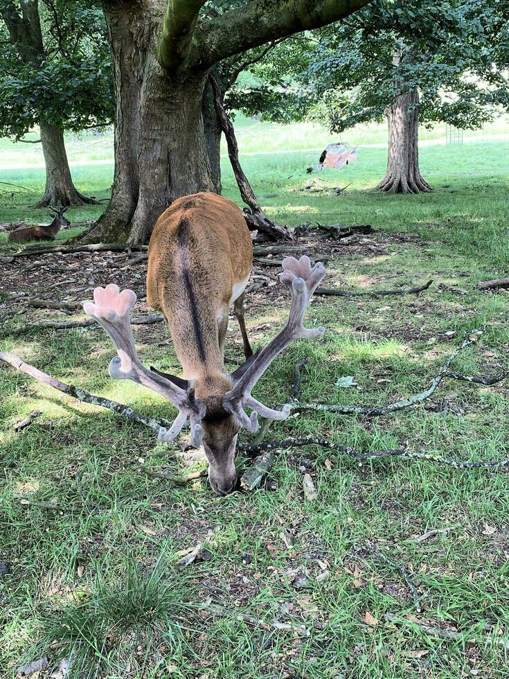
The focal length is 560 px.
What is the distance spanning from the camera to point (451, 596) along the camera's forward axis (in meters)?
2.21

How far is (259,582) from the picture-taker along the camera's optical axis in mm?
2363

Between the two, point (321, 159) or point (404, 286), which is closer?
point (404, 286)

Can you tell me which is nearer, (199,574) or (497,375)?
(199,574)

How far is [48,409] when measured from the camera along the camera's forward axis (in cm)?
368

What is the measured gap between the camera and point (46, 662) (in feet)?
6.66

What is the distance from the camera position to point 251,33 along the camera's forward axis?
6133mm

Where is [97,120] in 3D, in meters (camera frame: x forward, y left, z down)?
(11.41, 3.16, -4.43)

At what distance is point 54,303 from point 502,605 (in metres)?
4.83

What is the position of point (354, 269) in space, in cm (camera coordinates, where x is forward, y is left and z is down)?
(664, -117, -82)

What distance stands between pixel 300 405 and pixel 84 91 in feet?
28.5

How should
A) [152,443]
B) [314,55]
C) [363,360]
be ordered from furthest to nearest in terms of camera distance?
[314,55]
[363,360]
[152,443]

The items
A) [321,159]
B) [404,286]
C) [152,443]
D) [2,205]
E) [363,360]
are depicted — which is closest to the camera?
[152,443]

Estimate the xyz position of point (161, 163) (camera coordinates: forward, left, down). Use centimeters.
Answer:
(703, 116, -220)

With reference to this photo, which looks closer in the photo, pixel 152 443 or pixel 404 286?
pixel 152 443

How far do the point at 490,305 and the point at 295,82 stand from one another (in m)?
11.0

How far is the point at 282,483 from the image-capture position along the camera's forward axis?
290cm

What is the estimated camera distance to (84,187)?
2039cm

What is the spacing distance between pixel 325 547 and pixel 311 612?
1.15 ft

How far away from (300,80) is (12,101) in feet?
21.3

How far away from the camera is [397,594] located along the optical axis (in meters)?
2.26

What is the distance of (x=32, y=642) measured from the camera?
2094mm

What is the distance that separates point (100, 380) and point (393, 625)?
264cm
